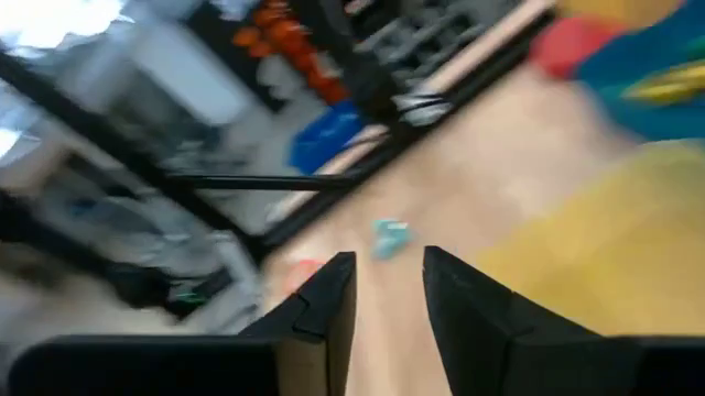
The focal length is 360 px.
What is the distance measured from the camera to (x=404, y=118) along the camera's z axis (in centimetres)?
60.5

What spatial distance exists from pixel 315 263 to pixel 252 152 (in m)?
3.66

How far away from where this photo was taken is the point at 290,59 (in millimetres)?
2653

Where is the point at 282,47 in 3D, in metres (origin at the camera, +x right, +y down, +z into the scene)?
(-0.517, -1.119, 2.597)

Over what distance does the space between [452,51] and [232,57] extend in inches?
81.61

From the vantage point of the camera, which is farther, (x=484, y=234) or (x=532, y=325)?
(x=484, y=234)

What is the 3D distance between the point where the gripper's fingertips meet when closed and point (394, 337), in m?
0.32

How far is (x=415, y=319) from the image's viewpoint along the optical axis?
0.39m

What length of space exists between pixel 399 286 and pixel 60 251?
2.076ft

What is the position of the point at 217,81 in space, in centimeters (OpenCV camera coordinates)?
(-137.6, -120.9, 360.5)

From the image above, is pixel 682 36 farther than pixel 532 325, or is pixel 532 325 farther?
pixel 682 36

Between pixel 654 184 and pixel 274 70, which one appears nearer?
pixel 654 184

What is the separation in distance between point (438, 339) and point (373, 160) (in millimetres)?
562

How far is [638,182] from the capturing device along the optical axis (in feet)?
0.91

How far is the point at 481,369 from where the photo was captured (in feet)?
0.22

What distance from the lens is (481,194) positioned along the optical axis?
17.62 inches

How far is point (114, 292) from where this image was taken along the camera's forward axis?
715 millimetres

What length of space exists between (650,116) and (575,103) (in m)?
0.14

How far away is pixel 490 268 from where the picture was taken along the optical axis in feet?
1.12

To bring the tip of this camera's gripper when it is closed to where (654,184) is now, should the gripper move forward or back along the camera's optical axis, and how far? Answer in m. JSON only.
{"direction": "forward", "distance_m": 0.169}

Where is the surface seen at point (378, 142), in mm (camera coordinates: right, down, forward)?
(48, -112, 684)

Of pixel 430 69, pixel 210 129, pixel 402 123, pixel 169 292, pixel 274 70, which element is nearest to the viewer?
pixel 402 123

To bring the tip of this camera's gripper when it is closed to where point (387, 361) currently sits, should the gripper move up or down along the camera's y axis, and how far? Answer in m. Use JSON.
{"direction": "down", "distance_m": 0.154}

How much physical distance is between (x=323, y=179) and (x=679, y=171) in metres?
0.48

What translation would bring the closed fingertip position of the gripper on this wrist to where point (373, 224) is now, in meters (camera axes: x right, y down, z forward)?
(0.022, 0.019, 0.447)

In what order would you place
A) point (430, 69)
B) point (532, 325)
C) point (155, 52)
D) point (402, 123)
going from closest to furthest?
point (532, 325)
point (402, 123)
point (430, 69)
point (155, 52)

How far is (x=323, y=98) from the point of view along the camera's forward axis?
109.85 inches
